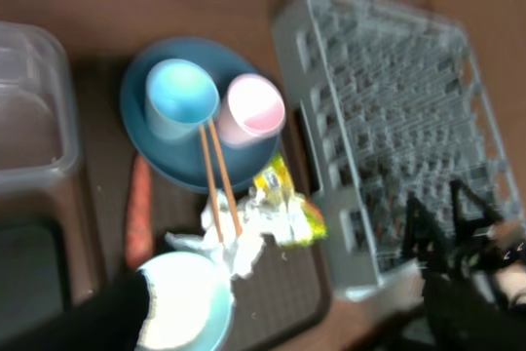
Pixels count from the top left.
Prompt: Lateral offset direction of the dark blue plate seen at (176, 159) relative to the TCP: left or right?
Response: left

Prompt: Relative to my fingertips, how far to the side is the orange carrot, in millimeters? Positive means right.
Response: -159

Prompt: How far ahead of your fingertips is the dark blue plate, counting only the way the gripper faces, in millimeters?
Response: 304

